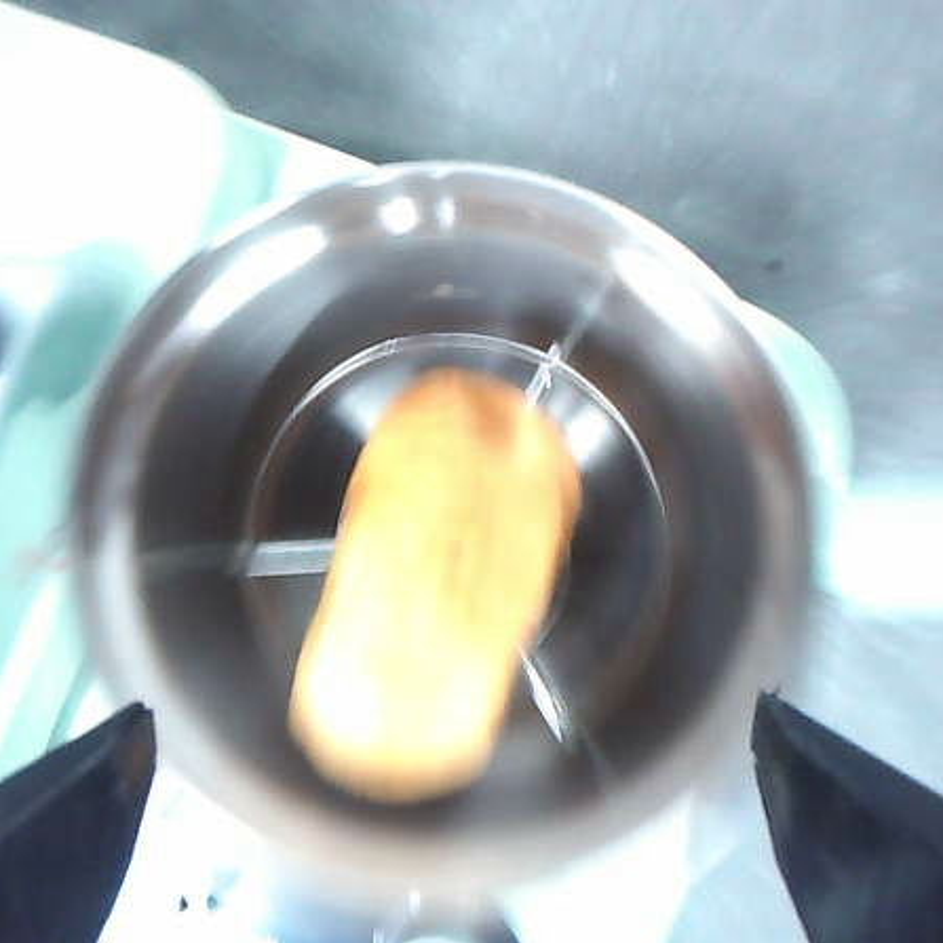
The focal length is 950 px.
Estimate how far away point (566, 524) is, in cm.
21.3
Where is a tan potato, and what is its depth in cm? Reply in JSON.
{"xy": [431, 585], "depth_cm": 19.4}
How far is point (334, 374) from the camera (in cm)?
23.4
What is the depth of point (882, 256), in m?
0.320
